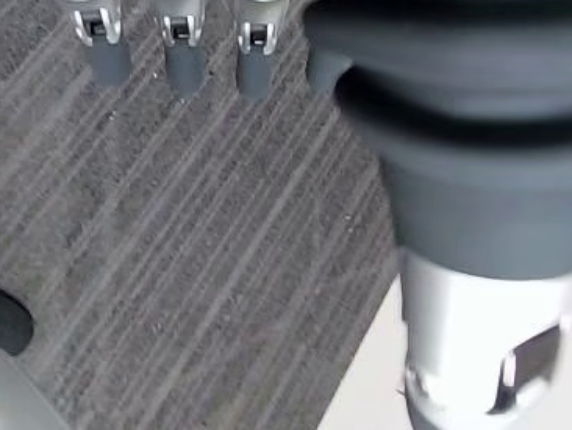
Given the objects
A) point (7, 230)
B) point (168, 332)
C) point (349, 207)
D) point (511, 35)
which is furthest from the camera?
point (349, 207)

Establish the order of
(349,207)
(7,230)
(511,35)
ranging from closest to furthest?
1. (511,35)
2. (7,230)
3. (349,207)

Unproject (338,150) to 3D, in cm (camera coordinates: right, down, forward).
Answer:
(7.5, -9.5, 71.9)

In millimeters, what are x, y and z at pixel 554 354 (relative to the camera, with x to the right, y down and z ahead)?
(37, 19, 70)

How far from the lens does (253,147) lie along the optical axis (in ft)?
2.096

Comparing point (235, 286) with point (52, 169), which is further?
point (235, 286)

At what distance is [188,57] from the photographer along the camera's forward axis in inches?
6.62

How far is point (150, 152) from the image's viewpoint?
0.563m

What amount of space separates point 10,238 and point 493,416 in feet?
1.720

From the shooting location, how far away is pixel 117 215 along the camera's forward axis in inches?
21.57

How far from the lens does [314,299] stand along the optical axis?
714 millimetres

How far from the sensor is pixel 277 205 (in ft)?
2.184

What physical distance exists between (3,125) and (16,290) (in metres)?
0.171

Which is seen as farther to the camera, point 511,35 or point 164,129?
point 164,129

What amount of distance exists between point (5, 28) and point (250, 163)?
315mm

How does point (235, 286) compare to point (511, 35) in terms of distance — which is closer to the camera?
point (511, 35)

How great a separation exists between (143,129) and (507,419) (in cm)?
54.0

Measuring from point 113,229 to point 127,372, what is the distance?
0.171 metres

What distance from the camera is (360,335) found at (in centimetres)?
76.9

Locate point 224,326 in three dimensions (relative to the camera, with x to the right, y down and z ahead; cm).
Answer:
(-8.3, 14.5, 63.5)

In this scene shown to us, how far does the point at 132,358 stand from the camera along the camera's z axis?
1.869 feet

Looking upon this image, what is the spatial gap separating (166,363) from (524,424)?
0.411 metres

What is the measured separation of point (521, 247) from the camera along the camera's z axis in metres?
0.057
